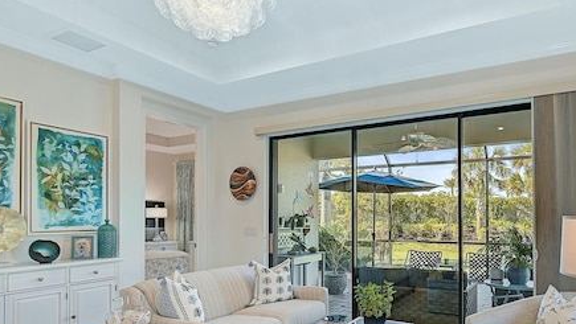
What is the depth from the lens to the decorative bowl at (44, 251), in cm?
350.6
